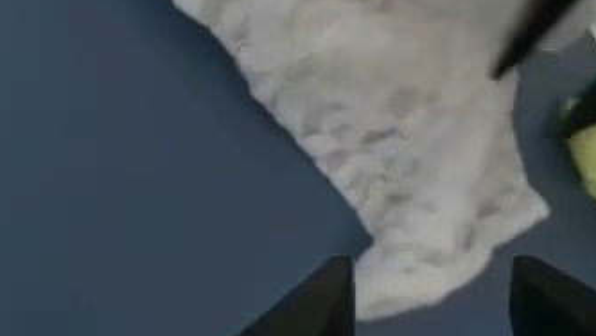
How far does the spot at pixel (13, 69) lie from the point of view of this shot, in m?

I'd say 0.248 m.

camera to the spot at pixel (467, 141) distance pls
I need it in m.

0.268 m, roughly.

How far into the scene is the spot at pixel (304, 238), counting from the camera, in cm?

Close to 27.4 cm.

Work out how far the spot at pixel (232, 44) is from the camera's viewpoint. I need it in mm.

I'd say 258 mm.

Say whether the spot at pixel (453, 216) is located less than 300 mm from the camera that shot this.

Yes

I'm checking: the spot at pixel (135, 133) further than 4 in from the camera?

Yes

